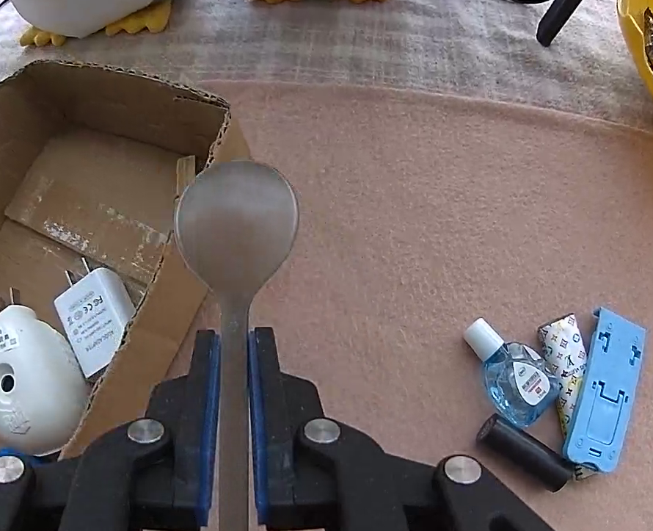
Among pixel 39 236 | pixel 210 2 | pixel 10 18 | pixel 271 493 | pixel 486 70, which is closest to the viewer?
pixel 271 493

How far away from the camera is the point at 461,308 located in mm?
220

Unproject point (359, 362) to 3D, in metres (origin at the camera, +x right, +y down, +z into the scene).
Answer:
(0.017, 0.046, 0.214)

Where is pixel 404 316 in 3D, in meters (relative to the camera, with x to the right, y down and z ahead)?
(0.039, 0.025, 0.220)

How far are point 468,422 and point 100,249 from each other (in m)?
0.21

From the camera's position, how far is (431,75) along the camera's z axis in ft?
0.88

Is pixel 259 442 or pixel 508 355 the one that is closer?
pixel 259 442

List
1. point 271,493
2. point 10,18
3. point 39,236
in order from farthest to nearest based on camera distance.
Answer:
point 10,18 → point 39,236 → point 271,493

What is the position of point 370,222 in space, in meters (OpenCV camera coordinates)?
(0.023, -0.022, 0.236)

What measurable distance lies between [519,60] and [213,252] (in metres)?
0.26

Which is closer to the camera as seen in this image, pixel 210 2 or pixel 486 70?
pixel 486 70

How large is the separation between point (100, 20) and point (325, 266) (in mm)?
262

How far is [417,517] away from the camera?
7.2cm

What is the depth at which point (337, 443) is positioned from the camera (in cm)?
8.1

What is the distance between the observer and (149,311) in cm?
16.5

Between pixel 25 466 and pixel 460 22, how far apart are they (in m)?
0.34

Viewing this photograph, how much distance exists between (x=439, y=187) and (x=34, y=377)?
0.22 metres

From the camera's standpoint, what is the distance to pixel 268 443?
0.265 ft

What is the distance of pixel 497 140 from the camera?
248mm

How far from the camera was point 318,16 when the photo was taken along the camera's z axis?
289mm

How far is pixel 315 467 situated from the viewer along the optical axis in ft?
0.26

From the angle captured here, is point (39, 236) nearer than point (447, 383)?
No

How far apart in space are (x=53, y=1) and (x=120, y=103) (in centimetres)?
14.7
